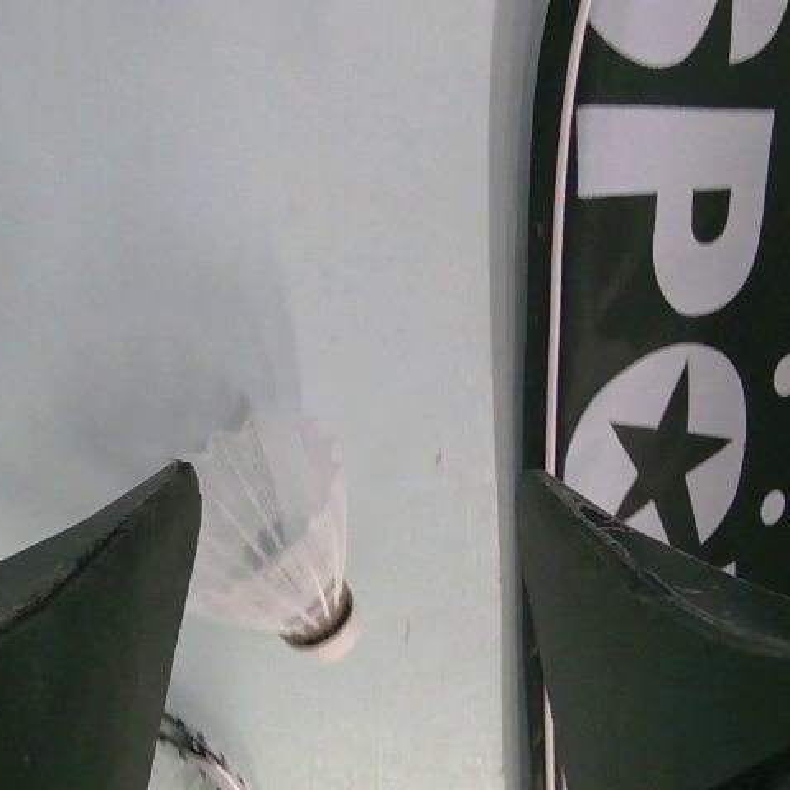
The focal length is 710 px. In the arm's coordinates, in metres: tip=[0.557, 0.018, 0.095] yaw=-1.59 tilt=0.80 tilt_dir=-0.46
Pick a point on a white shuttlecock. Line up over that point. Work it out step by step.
White shuttlecock: pixel (272, 542)
Spot straight below the gripper: (251, 414)
Offset right in the image ≈ 0.006 m
Offset up in the image ≈ -0.042 m
Image right, in the arm's axes = (cos(yaw), sin(yaw)) = (cos(-1.59), sin(-1.59)) = (-0.019, -1.000)
Image up, in the arm's axes = (-sin(yaw), cos(yaw)) = (1.000, -0.019)
Move = offset right × image right + offset up × image up = 0.006 × (-0.019, -1.000) + (-0.042) × (1.000, -0.019) = (-0.042, -0.005) m
New position = tip + move = (0.557, 0.018) + (-0.042, -0.005) = (0.515, 0.013) m
Length of the move = √((-0.042)² + (-0.005)²) = 0.042 m
Lined up before moving (within 0.02 m)? 0.042 ≥ 0.02, so no
